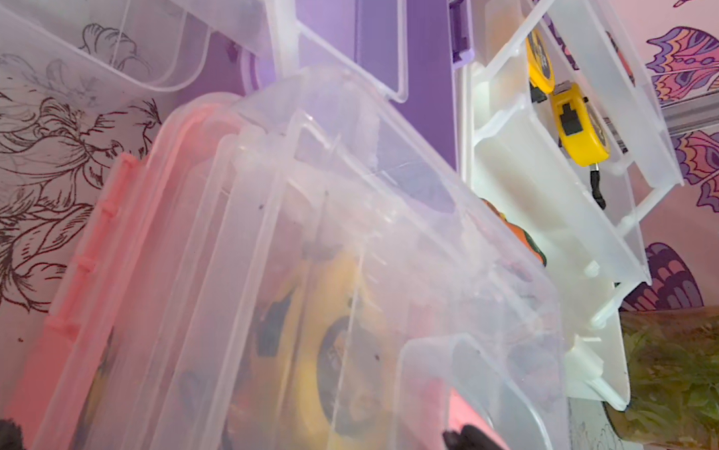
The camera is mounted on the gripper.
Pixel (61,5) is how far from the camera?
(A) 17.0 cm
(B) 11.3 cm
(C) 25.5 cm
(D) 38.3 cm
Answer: A
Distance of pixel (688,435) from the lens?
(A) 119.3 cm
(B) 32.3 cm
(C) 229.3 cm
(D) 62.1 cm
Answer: D
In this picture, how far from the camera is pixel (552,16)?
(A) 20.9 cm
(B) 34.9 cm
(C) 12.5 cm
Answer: B
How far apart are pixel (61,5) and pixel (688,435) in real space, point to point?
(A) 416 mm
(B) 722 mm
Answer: B
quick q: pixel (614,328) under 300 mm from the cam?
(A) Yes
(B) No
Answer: B
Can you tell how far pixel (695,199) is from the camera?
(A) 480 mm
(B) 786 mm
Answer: B
